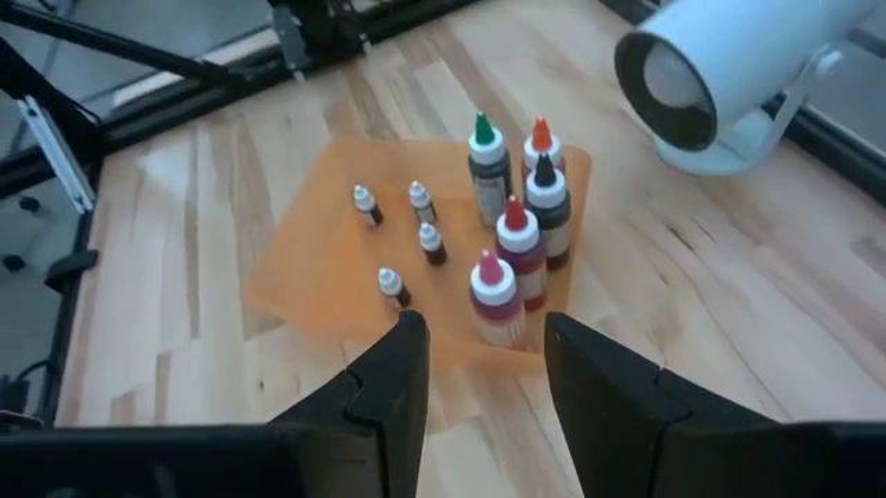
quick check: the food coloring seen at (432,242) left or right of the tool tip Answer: left
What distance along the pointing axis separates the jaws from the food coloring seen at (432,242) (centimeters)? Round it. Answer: 27
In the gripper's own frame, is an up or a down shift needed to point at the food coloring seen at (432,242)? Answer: down
